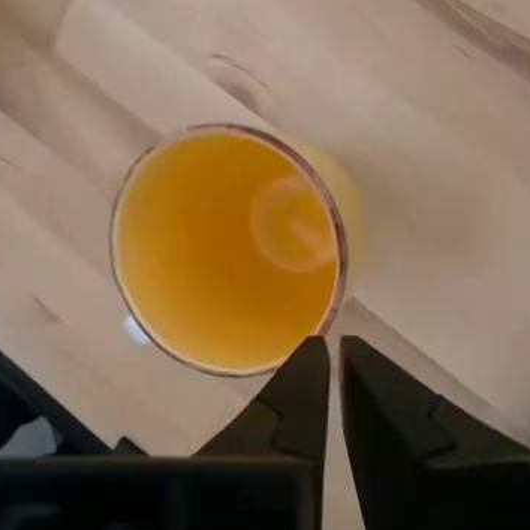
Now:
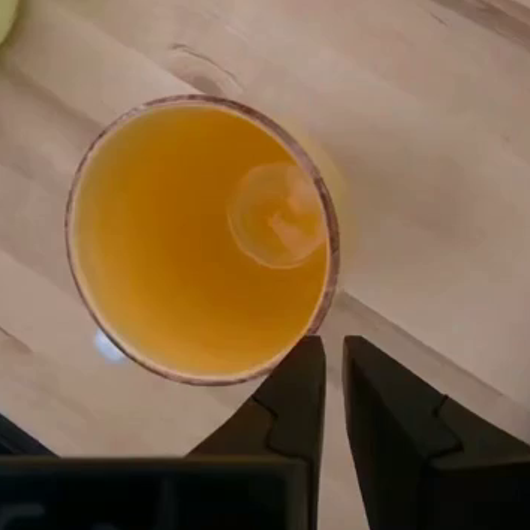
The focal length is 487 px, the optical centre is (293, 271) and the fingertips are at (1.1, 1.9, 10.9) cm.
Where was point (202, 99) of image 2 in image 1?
[238, 129]
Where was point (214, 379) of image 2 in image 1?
[228, 371]
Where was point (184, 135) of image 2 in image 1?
[219, 151]
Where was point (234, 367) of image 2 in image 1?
[246, 362]
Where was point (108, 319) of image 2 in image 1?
[139, 308]
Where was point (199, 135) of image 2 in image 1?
[232, 157]
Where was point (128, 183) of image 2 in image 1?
[166, 190]
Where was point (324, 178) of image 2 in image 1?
[338, 207]
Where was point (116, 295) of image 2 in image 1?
[149, 289]
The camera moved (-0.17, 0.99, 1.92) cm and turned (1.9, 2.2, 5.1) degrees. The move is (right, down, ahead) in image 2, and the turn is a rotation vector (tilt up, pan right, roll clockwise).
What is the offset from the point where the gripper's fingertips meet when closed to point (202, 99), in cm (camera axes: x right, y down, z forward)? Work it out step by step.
In image 1: (238, 129)
Lens distortion: small
Without the rotation = (238, 129) rotated by (-1.9, -2.2, -5.1) degrees = (208, 152)
Shift in y = 152 − 99 = 53 px
Pixels from centre = 152 − 271 = -119 px
Depth = (focal length × move down − pixels from centre × move ahead) ÷ shift = (487 × 0.99 − (-119) × 1.92) ÷ 53 = (482.13 − (-228.48)) ÷ 53 = 710.61 ÷ 53 = 13.4 cm
Right of the camera = (x − centre x) × depth ÷ focal length = (202 − 293) × 13.4 ÷ 487 = -2.5 cm
Down from the camera = (y − centre y) × depth ÷ focal length = (99 − 271) × 13.4 ÷ 487 = -4.7 cm
Offset = (right, down, depth) − fingertips = (-2.5, -4.7, 13.4) − (1.1, 1.9, 10.9) = (-3.6, -6.6, 2.5) cm
Would the fingertips close on that exact spot? no
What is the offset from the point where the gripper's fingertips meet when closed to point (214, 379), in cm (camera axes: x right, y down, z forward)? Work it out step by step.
In image 1: (228, 371)
Lens distortion: small
Without the rotation = (228, 371) rotated by (-1.9, -2.2, -5.1) degrees = (218, 395)
Shift in y = 395 − 379 = 16 px
Pixels from centre = 395 − 271 = 124 px
Depth = (focal length × move down − pixels from centre × move ahead) ÷ shift = (487 × 0.99 − 124 × 1.92) ÷ 16 = (482.13 − 238.08) ÷ 16 = 244.05 ÷ 16 = 15.3 cm
Right of the camera = (x − centre x) × depth ÷ focal length = (214 − 293) × 15.3 ÷ 487 = -2.5 cm
Down from the camera = (y − centre y) × depth ÷ focal length = (379 − 271) × 15.3 ÷ 487 = 3.4 cm
Offset = (right, down, depth) − fingertips = (-2.5, 3.4, 15.3) − (1.1, 1.9, 10.9) = (-3.6, 1.5, 4.4) cm
Would the fingertips close on that exact spot? no
